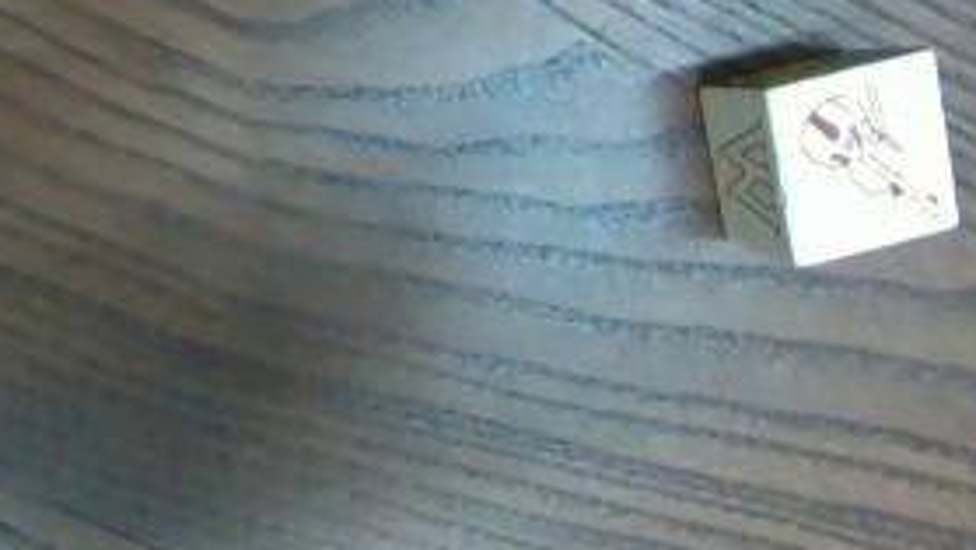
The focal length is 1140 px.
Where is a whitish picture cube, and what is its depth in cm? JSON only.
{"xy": [827, 127], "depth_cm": 18.8}
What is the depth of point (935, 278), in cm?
22.6
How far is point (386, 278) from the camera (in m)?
0.215
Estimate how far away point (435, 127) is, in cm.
21.2
